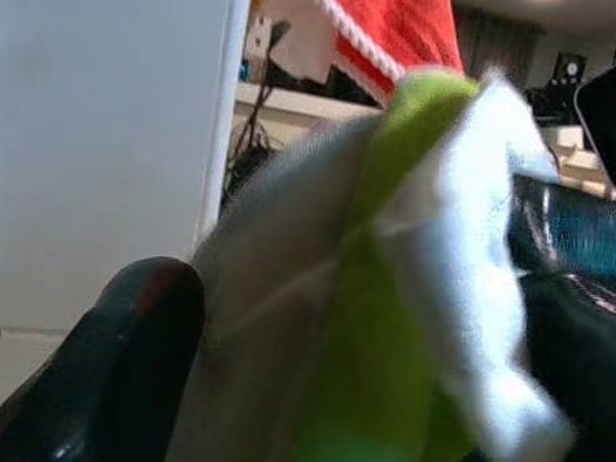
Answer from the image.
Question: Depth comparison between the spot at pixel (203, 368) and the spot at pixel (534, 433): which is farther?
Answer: spot at pixel (203, 368)

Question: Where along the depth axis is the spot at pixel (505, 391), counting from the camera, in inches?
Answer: 2.7

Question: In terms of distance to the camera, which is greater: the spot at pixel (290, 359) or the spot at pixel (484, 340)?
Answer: spot at pixel (290, 359)

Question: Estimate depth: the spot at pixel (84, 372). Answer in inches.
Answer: 2.5

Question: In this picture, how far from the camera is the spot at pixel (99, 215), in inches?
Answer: 12.3

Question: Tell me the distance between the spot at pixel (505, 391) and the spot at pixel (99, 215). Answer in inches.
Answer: 11.1

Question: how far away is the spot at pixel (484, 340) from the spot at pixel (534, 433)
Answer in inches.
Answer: 0.5

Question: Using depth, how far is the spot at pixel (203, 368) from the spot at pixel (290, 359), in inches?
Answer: 0.7

